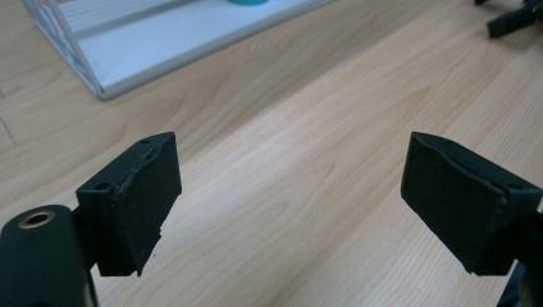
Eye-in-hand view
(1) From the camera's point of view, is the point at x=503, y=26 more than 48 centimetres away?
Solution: Nope.
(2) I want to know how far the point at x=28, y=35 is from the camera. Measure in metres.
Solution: The point at x=28, y=35 sits about 0.287 metres away.
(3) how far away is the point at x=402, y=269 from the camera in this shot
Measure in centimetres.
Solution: Depth: 17.3 centimetres.
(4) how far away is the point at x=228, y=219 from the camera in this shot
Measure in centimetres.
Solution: Looks like 18.4 centimetres.
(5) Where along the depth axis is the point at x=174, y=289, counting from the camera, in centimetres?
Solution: Roughly 15.7 centimetres from the viewpoint.
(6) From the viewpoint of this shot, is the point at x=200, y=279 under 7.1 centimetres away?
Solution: Nope.
